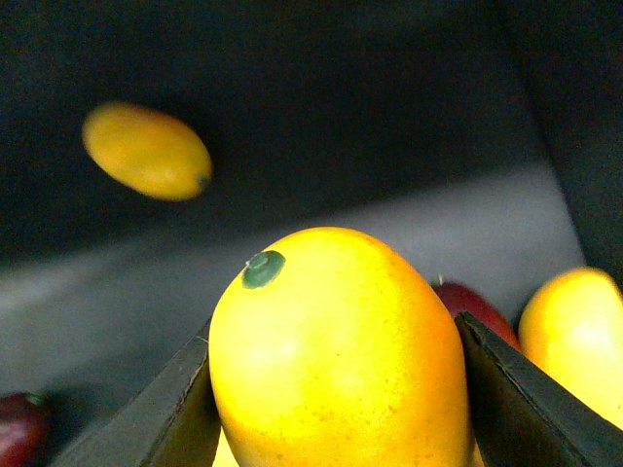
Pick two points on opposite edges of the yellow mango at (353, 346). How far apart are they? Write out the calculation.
True size ≈ 5.3 cm
Edge pixels: (208, 346), (461, 346)
Size in pixels = 461 - 208 = 253 px
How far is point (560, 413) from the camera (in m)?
0.065
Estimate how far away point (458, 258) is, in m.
0.262
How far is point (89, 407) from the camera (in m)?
0.316
